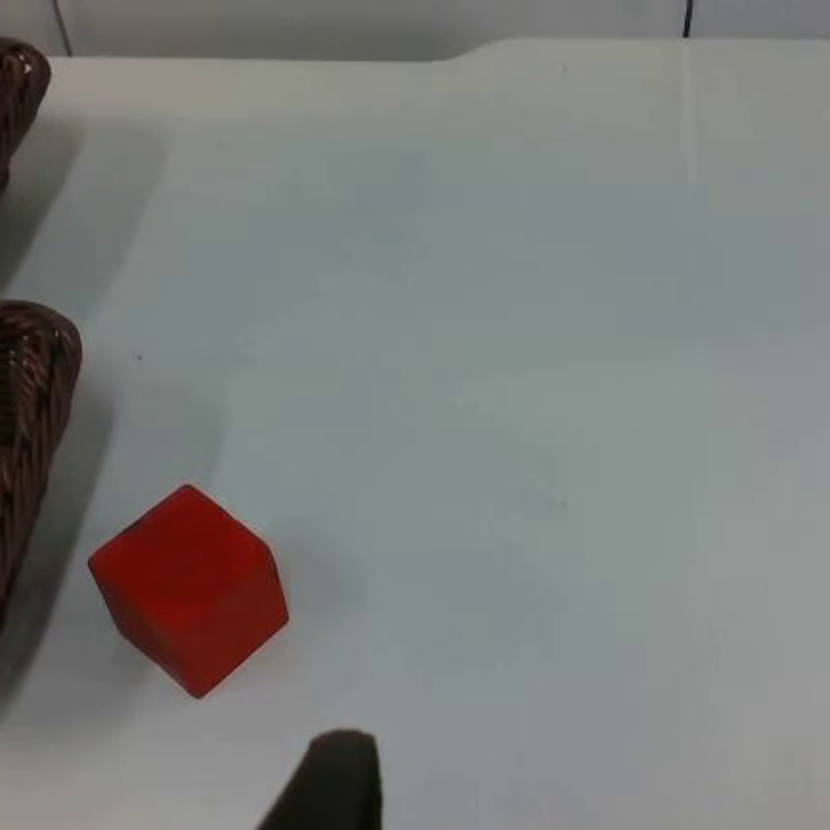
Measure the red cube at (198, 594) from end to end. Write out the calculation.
Physical size ≈ 6.5 cm
Opposite edges: (134, 522), (250, 652)
Apparent size = √((250 − 134)² + (652 − 522)²) = 174 px
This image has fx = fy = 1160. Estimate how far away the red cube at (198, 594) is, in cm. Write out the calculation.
Depth = focal length × physical size / apparent size = 1160 × 6.5 / 174 = 43.3 cm
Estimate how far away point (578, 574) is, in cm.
46.7
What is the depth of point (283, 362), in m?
0.55
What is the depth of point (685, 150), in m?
0.65
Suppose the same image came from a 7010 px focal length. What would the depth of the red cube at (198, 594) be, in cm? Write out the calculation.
Depth = focal length × physical size / apparent size = 7010 × 6.5 / 174 = 261.9 cm
